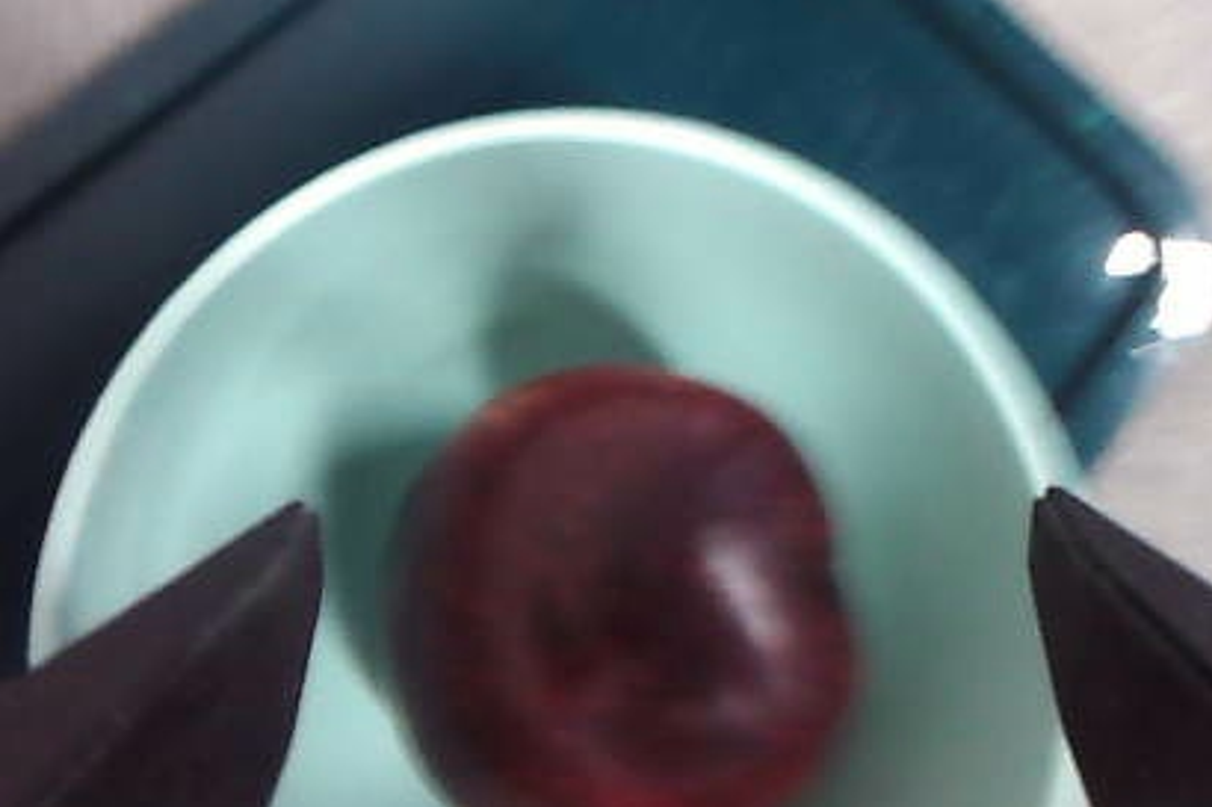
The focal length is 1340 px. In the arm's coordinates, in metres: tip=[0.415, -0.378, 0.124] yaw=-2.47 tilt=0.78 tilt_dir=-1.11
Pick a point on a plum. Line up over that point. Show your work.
Plum: pixel (625, 613)
Going straight down, the gripper lands at: (624, 588)
Error right in the image ≈ 0.000 m
Error up in the image ≈ -0.003 m
Image right, in the arm's axes = (cos(yaw), sin(yaw)) = (cos(-2.47), sin(-2.47)) = (-0.783, -0.622)
Image up, in the arm's axes = (-sin(yaw), cos(yaw)) = (0.622, -0.783)
Move = error right * image right + error up * image up = 0.000 * (-0.783, -0.622) + (-0.003) * (0.622, -0.783) = (-0.002, 0.002) m
New position = tip + move = (0.415, -0.378) + (-0.002, 0.002) = (0.413, -0.376) m
Distance to move = sqrt((-0.002)^2 + 0.002^2) = 0.003 m
Lined up before the move (within 0.02 m)? 0.003 < 0.02, so yes
